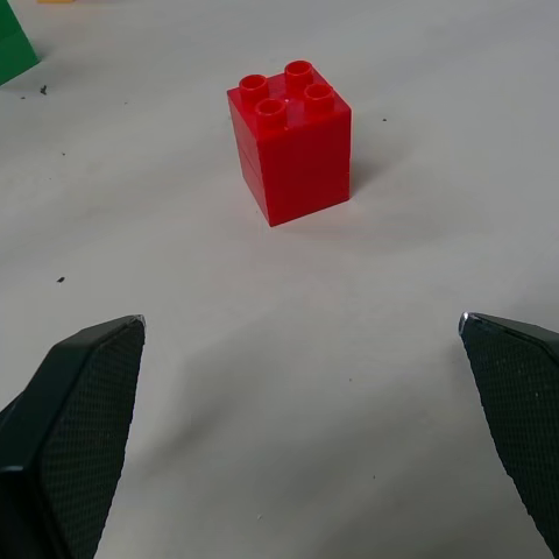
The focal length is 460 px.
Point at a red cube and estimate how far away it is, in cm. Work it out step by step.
Pixel: (290, 119)
Endpoints: (276, 75), (317, 210)
Apparent span = √((317 - 276)² + (210 - 75)²) = 141 px
True span ≈ 4.6 cm
Depth = focal length · true span / apparent span = 460 · 4.6 / 141 = 15.0 cm
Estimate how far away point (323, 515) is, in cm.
9.8
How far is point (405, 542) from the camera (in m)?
0.091
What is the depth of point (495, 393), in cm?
8.7
